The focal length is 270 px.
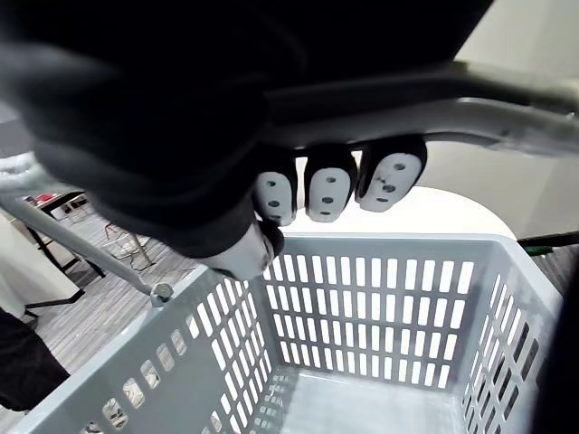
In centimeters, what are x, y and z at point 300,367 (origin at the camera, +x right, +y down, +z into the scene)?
(2.3, 17.3, 33.7)

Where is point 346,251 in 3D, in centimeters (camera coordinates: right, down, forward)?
(6.0, 2.3, 25.8)

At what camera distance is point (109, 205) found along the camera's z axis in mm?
62

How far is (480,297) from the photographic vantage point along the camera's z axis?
214 millimetres

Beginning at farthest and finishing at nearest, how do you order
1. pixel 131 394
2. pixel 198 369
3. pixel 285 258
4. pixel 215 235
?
pixel 285 258 > pixel 198 369 > pixel 131 394 > pixel 215 235

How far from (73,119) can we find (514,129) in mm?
93

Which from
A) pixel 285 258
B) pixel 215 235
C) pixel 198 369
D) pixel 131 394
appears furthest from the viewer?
pixel 285 258

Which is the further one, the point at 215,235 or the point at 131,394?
the point at 131,394

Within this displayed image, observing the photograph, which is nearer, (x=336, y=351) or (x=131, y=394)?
(x=131, y=394)

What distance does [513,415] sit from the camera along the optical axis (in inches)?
6.97

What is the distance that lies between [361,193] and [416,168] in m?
0.020

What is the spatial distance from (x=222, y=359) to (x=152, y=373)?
75 mm

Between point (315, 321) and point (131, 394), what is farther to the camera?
point (315, 321)

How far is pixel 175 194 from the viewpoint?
61mm

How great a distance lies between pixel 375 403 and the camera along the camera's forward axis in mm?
297

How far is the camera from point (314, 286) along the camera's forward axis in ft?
0.969

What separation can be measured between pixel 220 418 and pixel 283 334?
0.334 ft

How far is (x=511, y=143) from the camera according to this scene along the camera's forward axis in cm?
6.8

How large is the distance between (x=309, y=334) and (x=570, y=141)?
0.917 ft

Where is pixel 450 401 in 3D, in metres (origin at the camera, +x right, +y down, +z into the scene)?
(0.180, 0.187, 0.291)

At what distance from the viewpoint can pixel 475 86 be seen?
0.193 ft

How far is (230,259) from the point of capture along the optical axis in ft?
0.289
